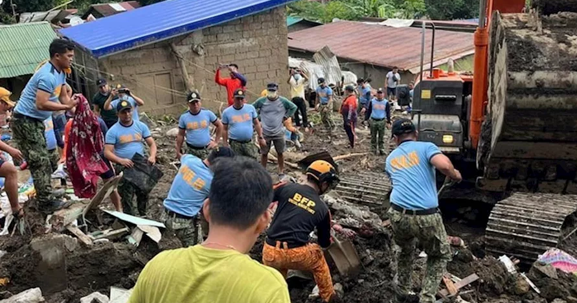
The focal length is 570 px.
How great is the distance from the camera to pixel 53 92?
5.28 metres

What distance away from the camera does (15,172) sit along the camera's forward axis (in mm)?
5869

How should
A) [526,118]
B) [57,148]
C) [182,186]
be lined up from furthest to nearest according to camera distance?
1. [57,148]
2. [182,186]
3. [526,118]

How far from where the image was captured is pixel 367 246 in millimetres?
6036

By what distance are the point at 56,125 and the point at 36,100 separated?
369cm

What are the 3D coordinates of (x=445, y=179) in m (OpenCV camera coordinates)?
(1.90, 0.33, 7.07)

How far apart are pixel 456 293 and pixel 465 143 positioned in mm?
2409

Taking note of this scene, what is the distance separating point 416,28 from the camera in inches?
1047

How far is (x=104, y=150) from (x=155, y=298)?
4.73 meters

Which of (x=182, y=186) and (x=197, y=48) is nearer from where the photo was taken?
(x=182, y=186)

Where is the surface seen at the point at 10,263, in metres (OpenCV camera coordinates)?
(-2.54, 1.02, 5.18)

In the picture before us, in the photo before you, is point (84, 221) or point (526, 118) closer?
point (526, 118)

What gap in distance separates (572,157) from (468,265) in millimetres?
1534

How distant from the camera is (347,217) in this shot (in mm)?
6500

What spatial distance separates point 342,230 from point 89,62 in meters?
10.6

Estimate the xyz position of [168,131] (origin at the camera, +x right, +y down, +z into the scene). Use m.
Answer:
(-2.73, -0.46, 12.87)

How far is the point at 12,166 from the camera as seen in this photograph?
19.1ft

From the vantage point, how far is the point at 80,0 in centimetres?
2876

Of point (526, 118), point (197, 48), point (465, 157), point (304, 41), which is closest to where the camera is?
point (526, 118)

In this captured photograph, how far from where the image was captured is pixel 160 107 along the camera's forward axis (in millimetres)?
14331

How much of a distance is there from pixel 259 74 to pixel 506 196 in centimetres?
896

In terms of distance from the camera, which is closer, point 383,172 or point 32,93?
point 32,93

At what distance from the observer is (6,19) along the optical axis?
2402cm
